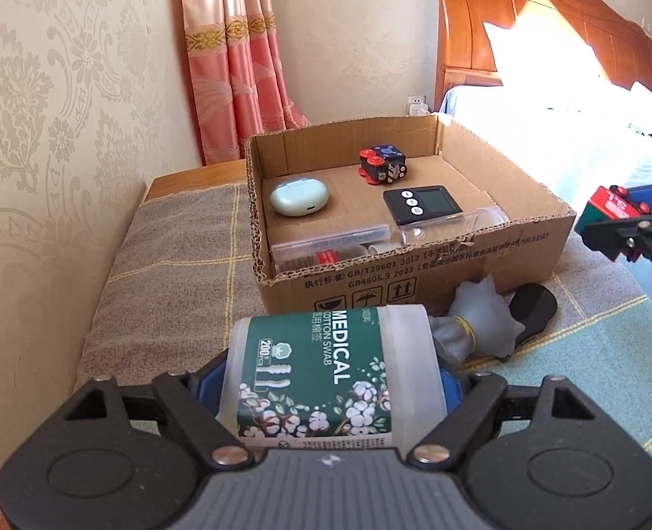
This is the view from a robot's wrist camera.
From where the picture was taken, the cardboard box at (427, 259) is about 0.21 m away.
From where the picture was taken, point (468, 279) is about 0.24 m away.
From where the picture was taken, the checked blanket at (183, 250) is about 0.33 m away.
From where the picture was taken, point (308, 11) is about 1.09 m away.
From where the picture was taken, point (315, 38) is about 1.18 m away.
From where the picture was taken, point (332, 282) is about 0.20 m away.
